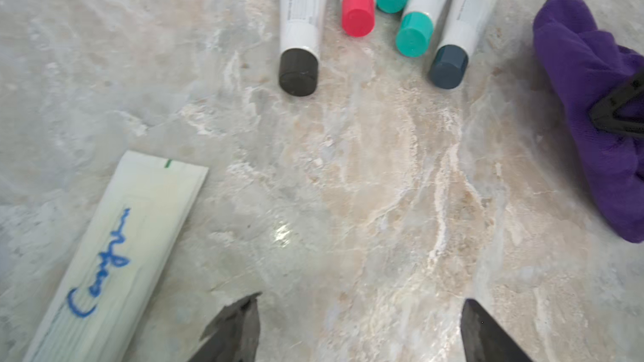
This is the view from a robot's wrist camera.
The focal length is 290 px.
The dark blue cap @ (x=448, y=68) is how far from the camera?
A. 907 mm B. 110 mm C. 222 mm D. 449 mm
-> C
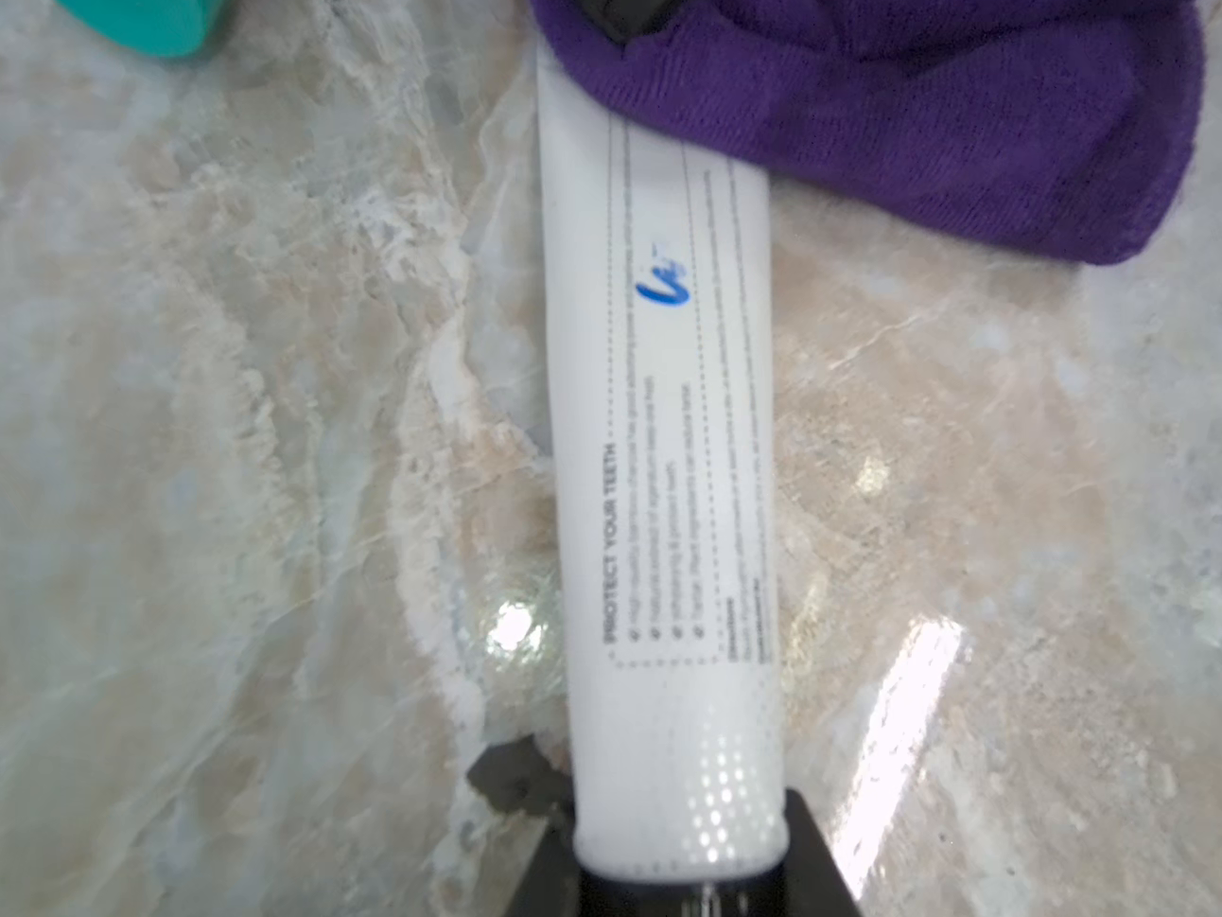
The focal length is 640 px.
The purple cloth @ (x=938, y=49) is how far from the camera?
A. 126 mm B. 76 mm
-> A
